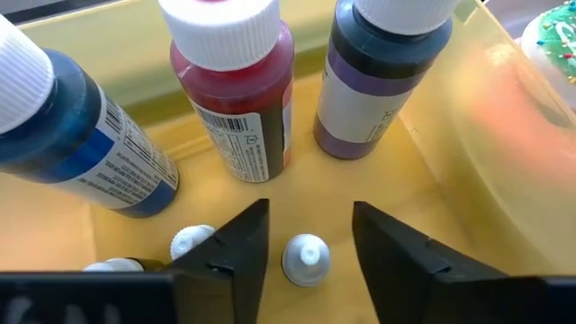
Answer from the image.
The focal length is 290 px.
Gripper needs to go left or right to reach the small food coloring bottle near column 232, row 44?
Left

Where along the depth axis is the small food coloring bottle near column 232, row 44, counting from the camera? Give it in cm.
6.3 cm

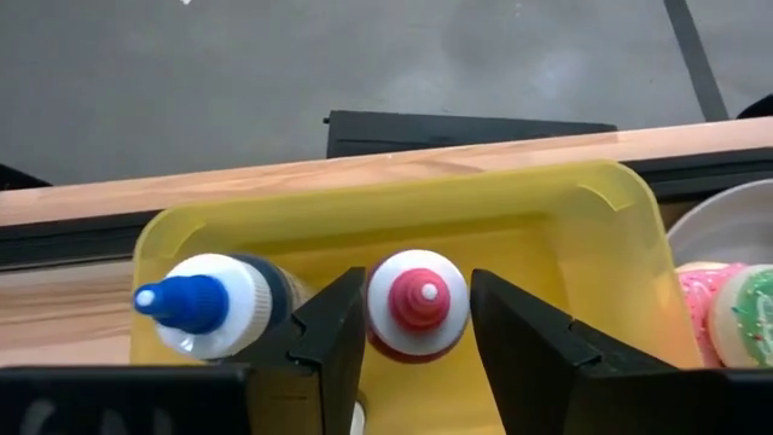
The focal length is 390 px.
Gripper needs to go left or right to reach the blue-capped bottle near column 224, row 296?
Left

Where along the depth axis is the red-labelled food coloring bottle near column 417, row 295, counting from the camera? Give it in cm.
9.3 cm

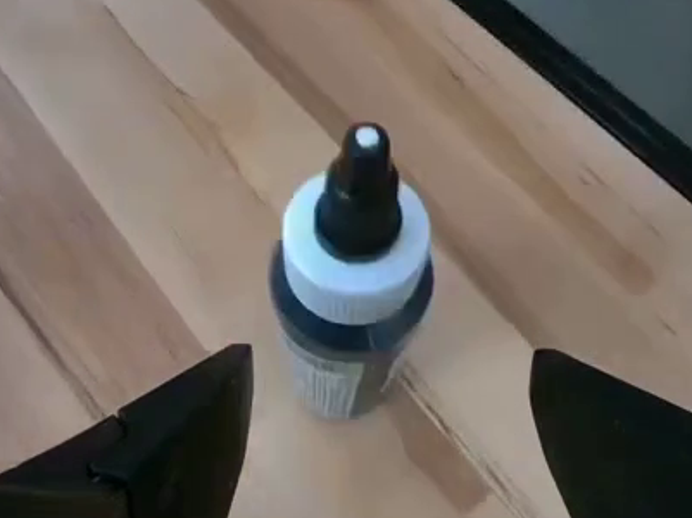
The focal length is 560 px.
Gripper needs to go left or right to reach the bigger bottle?
Left

Where along the depth axis is the bigger bottle, counting from the camera? Give it in cm.
9.6 cm

